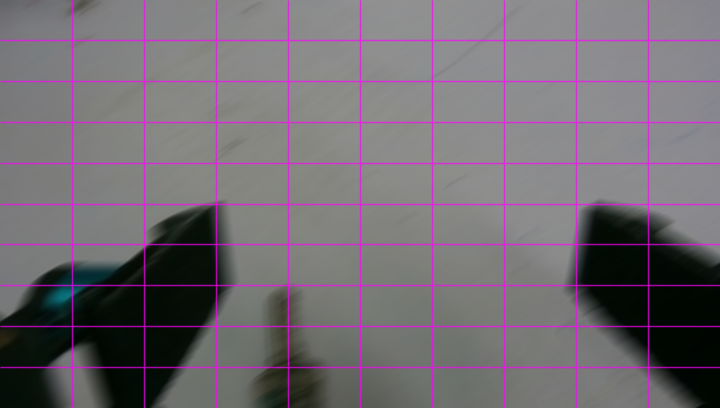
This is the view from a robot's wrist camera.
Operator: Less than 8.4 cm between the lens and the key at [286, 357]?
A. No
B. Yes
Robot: A
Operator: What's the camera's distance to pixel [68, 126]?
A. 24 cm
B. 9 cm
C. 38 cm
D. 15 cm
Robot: A
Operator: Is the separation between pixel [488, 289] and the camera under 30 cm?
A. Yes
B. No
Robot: A
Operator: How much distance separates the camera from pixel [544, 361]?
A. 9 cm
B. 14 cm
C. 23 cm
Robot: B
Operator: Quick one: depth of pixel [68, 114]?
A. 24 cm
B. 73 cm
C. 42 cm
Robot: A
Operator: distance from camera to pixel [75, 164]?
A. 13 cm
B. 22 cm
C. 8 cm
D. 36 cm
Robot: B
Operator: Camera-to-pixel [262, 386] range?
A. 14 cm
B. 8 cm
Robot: A
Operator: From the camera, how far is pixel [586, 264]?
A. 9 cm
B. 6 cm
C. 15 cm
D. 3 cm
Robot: A
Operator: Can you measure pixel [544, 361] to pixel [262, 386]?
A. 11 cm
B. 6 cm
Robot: A
